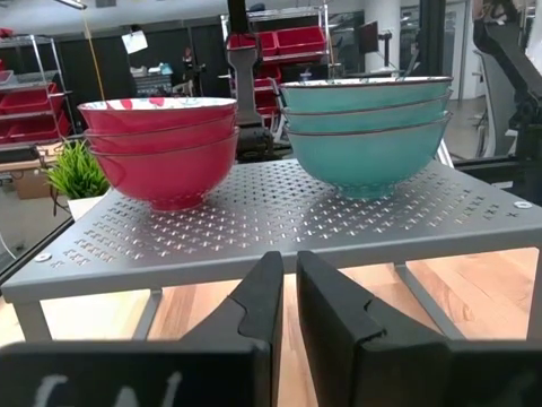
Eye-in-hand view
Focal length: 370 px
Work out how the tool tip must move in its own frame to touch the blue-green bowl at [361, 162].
right by 5.6 cm, up by 0.2 cm and forward by 13.4 cm

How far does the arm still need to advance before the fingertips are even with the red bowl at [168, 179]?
14.7 cm

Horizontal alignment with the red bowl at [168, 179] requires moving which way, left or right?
left

